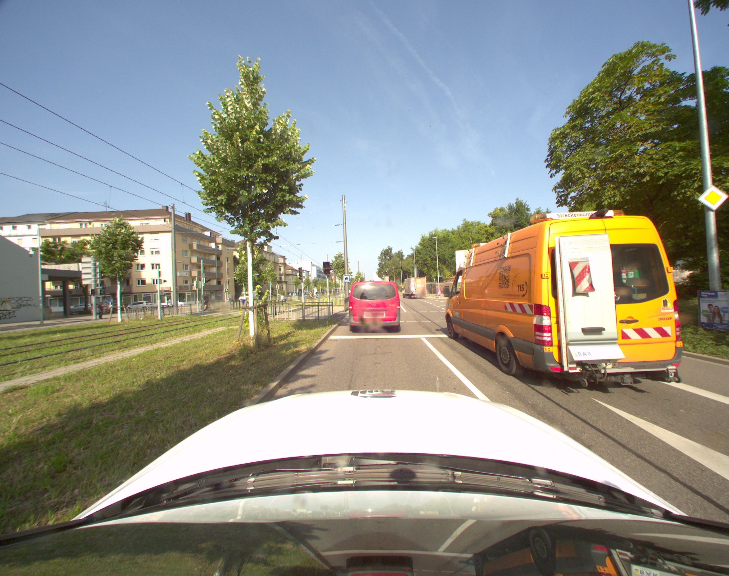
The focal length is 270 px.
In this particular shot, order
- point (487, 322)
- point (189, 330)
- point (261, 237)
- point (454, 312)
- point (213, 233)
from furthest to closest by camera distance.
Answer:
point (213, 233), point (189, 330), point (454, 312), point (261, 237), point (487, 322)

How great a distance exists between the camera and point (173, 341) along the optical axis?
28.9 ft

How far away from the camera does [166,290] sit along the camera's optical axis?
50.6 m

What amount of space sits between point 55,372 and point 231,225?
449 centimetres

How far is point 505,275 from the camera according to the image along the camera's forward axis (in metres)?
4.88

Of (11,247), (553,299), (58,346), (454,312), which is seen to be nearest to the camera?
(553,299)

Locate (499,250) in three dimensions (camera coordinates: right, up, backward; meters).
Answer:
(2.48, 0.67, -5.20)

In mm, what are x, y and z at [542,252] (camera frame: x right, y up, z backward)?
(2450, 480, -3871)

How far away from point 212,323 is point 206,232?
189 feet

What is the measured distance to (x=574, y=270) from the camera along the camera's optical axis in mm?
3675

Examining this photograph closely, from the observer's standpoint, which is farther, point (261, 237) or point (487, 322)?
point (261, 237)

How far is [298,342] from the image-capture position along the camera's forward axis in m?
7.36

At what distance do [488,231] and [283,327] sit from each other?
75.5 meters

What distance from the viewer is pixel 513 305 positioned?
4569 mm

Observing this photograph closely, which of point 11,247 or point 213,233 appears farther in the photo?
point 213,233

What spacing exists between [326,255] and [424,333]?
841 centimetres

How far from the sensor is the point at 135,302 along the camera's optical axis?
152 ft

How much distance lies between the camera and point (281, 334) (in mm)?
8968

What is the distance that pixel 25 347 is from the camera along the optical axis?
9.23 meters

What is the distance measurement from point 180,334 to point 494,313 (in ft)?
35.6

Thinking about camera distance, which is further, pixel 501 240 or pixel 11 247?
pixel 11 247

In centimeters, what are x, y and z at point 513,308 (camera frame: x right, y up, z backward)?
(240, -37, -455)

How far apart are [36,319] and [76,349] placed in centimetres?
3124
